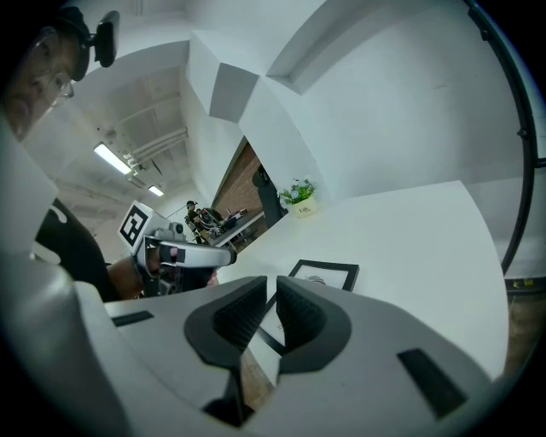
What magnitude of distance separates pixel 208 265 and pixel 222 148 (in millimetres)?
1490

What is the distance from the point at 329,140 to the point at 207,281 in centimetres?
75.5

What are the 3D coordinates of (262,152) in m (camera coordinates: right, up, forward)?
(-0.068, 0.396, 0.783)

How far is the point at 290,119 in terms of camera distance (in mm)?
501

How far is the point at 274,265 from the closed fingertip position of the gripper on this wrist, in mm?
300

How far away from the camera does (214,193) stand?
2841 mm

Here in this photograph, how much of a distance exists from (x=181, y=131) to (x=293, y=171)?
8.375 ft

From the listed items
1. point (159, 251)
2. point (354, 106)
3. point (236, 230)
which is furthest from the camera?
point (236, 230)

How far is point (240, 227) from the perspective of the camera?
145.1cm

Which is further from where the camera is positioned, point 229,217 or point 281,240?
point 229,217

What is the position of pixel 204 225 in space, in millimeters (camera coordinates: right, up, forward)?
(-896, -157, 1565)

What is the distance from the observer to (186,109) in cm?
146.3

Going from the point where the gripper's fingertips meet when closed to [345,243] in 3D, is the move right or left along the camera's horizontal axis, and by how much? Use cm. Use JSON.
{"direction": "right", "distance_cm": 19.2}

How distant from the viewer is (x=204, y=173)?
2565mm

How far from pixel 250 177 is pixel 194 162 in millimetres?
2169

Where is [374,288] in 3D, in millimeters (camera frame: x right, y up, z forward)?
(166, -124, 162)

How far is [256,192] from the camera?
1615mm

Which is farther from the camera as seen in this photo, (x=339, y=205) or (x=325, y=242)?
(x=339, y=205)

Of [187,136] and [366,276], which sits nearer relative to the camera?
[366,276]

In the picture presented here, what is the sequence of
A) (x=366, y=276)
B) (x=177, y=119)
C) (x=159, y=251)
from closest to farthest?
(x=159, y=251)
(x=366, y=276)
(x=177, y=119)

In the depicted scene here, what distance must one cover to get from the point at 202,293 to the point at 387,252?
30.4cm

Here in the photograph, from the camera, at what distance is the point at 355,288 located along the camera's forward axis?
185 mm

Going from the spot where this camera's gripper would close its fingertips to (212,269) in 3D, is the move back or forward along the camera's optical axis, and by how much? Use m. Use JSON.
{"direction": "forward", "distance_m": 0.083}

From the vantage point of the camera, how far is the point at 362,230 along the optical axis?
302 mm

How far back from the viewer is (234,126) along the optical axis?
94.9cm

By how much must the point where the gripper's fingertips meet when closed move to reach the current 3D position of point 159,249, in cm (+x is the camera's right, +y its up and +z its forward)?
(-16.4, -0.1, 4.8)

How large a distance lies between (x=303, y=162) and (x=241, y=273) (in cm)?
55.7
